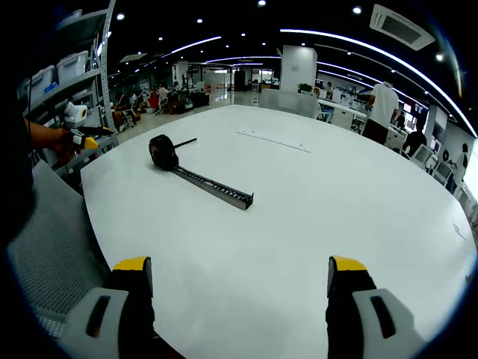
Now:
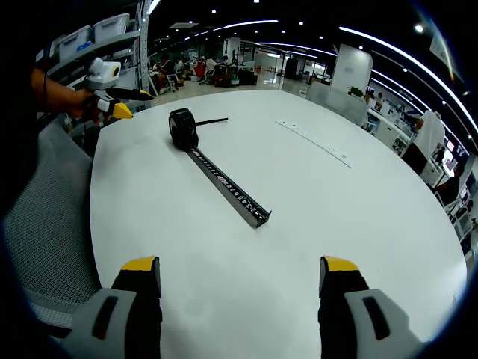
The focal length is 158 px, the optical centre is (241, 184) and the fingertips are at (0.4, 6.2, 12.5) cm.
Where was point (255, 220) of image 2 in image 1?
[243, 204]
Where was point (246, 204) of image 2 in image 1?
[232, 195]
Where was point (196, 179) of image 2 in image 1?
[184, 188]
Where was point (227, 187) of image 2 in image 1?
[214, 187]
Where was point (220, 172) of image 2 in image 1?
[204, 178]
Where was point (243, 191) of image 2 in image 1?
[227, 186]
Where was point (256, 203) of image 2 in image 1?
[240, 192]
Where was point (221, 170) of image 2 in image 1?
[205, 177]
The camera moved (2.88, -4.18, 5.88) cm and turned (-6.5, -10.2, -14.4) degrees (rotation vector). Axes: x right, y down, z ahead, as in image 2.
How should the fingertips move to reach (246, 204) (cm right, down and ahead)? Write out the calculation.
Match in image 1: (232, 195)
Lens distortion: small
Without the rotation = (232, 195) rotated by (6.5, 10.2, 14.4) degrees = (260, 178)
Parallax in y = 178 - 204 = -26 px
Pixels from centre = 178 - 184 = -6 px
Depth = (focal length * move down - pixels from centre * move ahead) / parallax = (158 * (-4.18) - (-6) * 5.88) / (-26) = (-660.44 - (-35.28)) / (-26) = -625.16 / (-26) = 24.0 cm
Right of the camera = (x - centre x) * depth / focal length = (246 - 241) * 24.0 / 158 = 0.8 cm
Down from the camera = (y - centre y) * depth / focal length = (204 - 184) * 24.0 / 158 = 3.0 cm
Offset = (right, down, depth) - fingertips = (0.8, 3.0, 24.0) - (0.4, 6.2, 12.5) = (0.4, -3.2, 11.5) cm
If I closed now, would that point be between the fingertips? no
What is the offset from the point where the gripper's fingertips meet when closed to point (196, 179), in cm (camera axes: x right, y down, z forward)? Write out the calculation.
Match in image 1: (184, 188)
Lens distortion: small
Without the rotation = (184, 188) rotated by (6.5, 10.2, 14.4) degrees = (217, 160)
Parallax in x = 217 - 196 = 21 px
Pixels from centre = 217 - 241 = -24 px
Depth = (focal length * move right - pixels from centre * move ahead) / parallax = (158 * 2.88 - (-24) * 5.88) / 21 = (455.04 - (-141.12)) / 21 = 596.16 / 21 = 28.4 cm
Right of the camera ≈ -8.4 cm
Down from the camera ≈ -1.0 cm
Offset = (right, down, depth) - fingertips = (-8.4, -1.0, 28.4) - (0.4, 6.2, 12.5) = (-8.8, -7.2, 15.9) cm
If I closed now, would that point be between the fingertips? no
